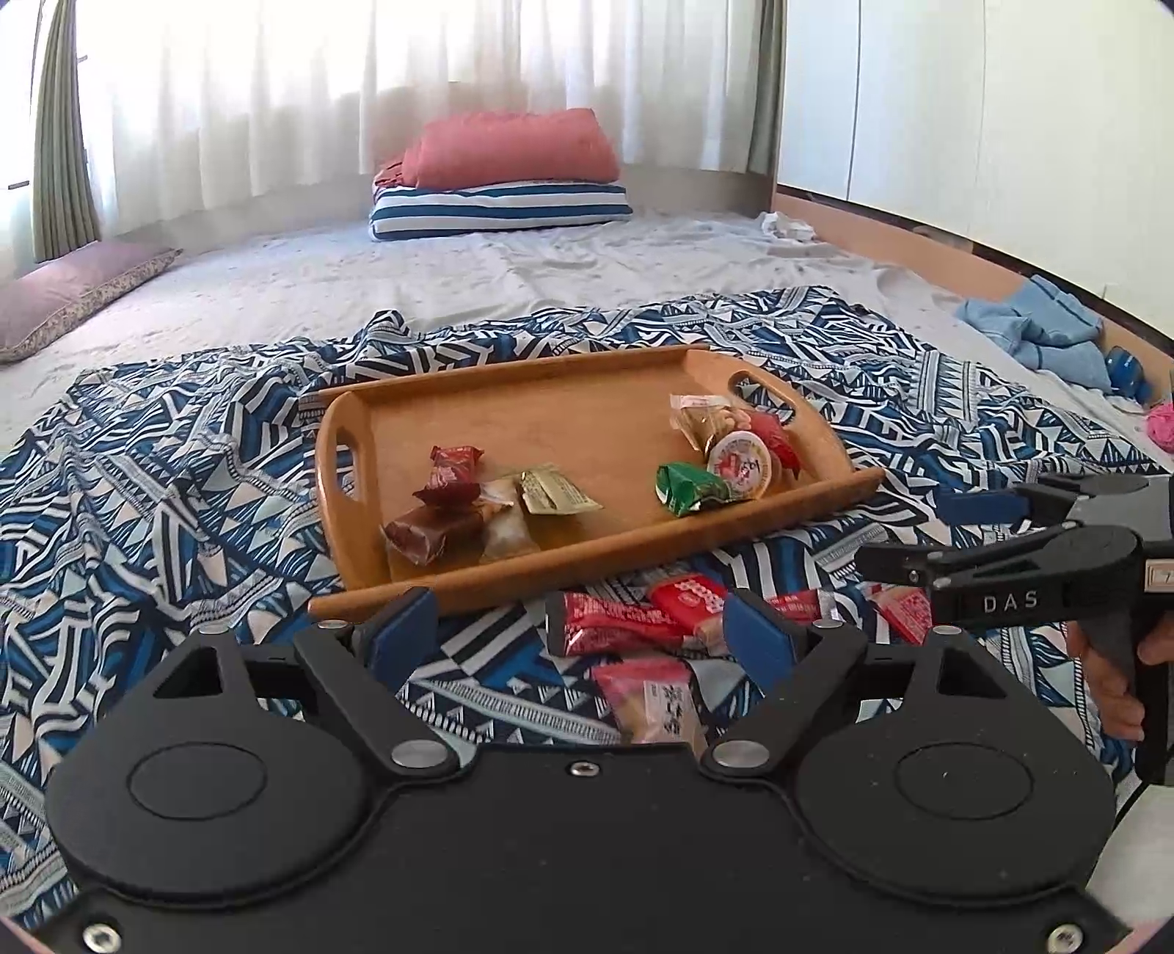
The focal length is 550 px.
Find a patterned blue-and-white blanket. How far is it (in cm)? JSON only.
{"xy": [144, 548], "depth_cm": 25.0}
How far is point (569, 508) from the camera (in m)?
0.308
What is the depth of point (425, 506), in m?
0.305
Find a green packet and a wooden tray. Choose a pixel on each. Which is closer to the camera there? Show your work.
Green packet: at (687, 488), depth ≈ 32.2 cm
Wooden tray: at (593, 415), depth ≈ 44.0 cm
Compare the depths: 32.2 < 44.0
Closer to the camera: green packet
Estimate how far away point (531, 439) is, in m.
0.404
